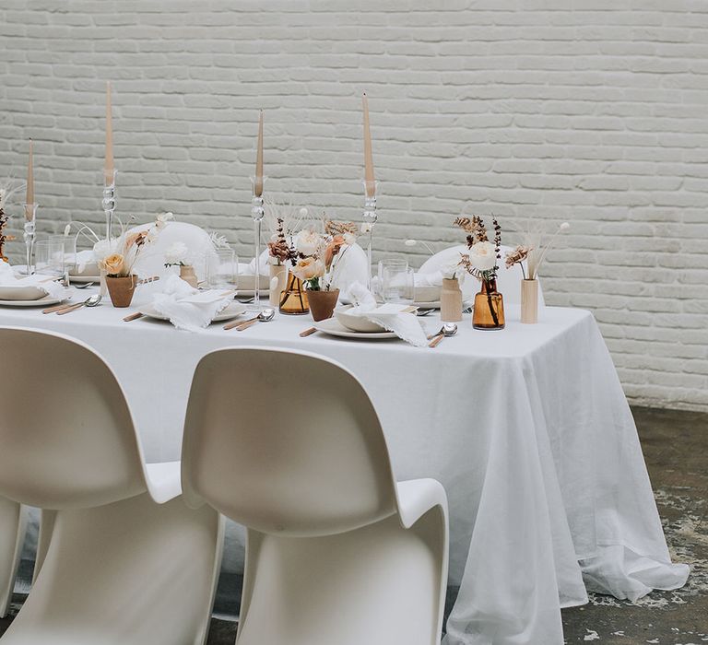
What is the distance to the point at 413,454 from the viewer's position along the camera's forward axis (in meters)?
2.32

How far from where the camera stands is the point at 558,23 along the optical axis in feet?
15.6

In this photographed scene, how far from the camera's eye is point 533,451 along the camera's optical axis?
7.16ft

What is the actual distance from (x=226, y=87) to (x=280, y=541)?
3.55 metres

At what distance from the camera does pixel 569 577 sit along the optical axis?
238cm

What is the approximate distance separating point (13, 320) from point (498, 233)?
1.27 meters

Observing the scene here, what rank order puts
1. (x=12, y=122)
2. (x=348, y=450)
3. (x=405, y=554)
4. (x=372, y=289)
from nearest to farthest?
(x=348, y=450)
(x=405, y=554)
(x=372, y=289)
(x=12, y=122)

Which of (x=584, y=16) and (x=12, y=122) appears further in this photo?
(x=12, y=122)

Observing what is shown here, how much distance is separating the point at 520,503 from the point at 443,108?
317cm

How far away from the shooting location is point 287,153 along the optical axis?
17.4 feet

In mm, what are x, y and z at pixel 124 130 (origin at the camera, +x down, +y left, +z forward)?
(-1055, 1258, 5559)

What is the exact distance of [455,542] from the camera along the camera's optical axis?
2.35 metres

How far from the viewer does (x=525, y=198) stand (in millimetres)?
4945

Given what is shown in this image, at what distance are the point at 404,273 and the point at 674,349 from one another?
2.63m

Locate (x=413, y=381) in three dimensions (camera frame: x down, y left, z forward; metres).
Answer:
(0.13, -0.13, 2.27)

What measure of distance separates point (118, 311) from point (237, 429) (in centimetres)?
97

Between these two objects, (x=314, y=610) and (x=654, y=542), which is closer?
(x=314, y=610)

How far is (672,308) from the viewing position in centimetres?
482

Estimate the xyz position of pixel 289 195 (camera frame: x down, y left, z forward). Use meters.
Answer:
(-0.67, 0.34, 5.32)

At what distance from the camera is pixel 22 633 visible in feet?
7.50

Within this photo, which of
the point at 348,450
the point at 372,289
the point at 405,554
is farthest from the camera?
the point at 372,289

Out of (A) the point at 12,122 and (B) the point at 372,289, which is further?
(A) the point at 12,122

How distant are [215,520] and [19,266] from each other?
1.44 metres
